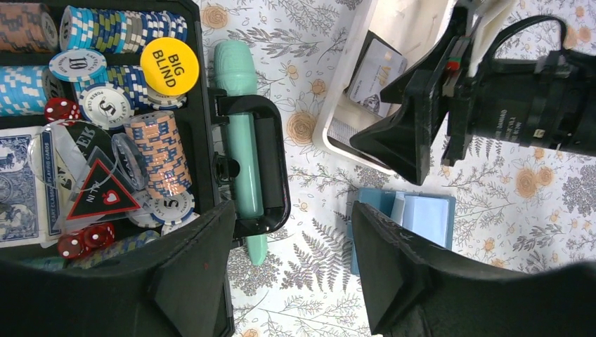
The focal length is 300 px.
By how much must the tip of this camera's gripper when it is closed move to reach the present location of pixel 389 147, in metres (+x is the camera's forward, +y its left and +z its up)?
(0.111, -0.080, 0.039)

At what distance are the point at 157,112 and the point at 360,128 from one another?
234 mm

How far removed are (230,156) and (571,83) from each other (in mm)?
273

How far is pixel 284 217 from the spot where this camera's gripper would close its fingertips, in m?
0.151

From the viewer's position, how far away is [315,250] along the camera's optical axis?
363mm

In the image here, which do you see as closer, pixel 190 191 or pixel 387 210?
pixel 190 191

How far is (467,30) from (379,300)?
22.0cm

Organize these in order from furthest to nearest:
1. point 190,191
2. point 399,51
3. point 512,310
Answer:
1. point 399,51
2. point 190,191
3. point 512,310

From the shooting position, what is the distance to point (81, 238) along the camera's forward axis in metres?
0.238

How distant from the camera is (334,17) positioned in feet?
1.252

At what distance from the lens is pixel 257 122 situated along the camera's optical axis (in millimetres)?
295

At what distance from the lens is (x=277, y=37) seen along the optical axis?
0.360 m

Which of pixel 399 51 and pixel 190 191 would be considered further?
pixel 399 51

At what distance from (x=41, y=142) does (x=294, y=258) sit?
261 mm

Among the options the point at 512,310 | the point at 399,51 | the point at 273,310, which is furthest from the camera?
the point at 399,51

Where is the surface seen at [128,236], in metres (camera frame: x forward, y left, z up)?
(0.259, 0.148, -0.056)

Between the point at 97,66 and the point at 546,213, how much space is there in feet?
2.032

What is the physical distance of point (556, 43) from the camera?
0.493 meters

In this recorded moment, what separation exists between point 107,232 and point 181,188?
0.221ft

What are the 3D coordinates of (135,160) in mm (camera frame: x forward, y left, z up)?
(240, 131, 9)

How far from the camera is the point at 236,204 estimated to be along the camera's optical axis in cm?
30.7

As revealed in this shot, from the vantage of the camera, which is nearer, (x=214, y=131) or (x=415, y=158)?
(x=415, y=158)

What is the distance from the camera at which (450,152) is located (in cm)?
23.6

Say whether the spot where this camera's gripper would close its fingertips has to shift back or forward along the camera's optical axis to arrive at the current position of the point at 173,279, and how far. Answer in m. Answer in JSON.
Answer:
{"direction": "back", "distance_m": 0.075}

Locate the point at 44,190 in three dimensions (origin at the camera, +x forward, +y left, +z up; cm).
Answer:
(23.1, 19.7, -1.5)

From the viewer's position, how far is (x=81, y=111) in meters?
0.245

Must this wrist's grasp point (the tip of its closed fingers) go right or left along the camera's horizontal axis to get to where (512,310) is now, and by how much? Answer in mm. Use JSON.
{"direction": "right", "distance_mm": 34}
